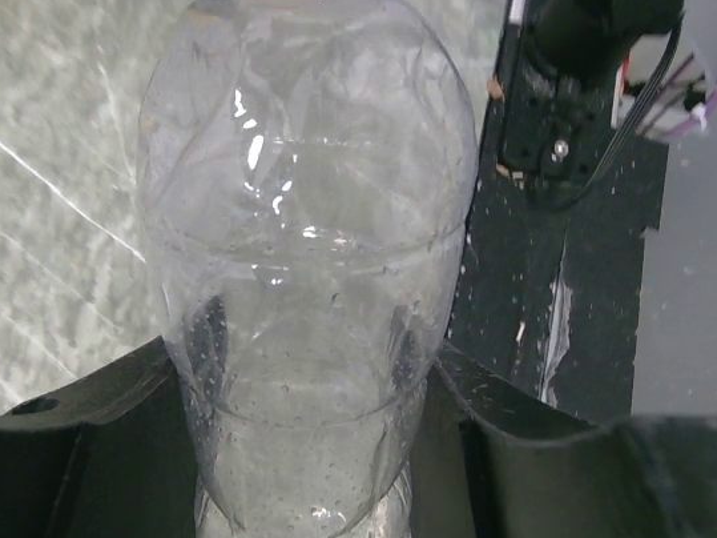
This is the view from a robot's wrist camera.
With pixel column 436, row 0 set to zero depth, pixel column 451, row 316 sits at -56 millimeters.
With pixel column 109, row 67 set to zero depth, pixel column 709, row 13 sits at 56 millimeters.
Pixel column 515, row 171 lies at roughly 348 millimeters from the camera.
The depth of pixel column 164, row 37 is 351 millimeters.
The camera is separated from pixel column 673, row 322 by 332 millimeters.
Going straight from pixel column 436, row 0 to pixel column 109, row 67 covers 239 millimeters.
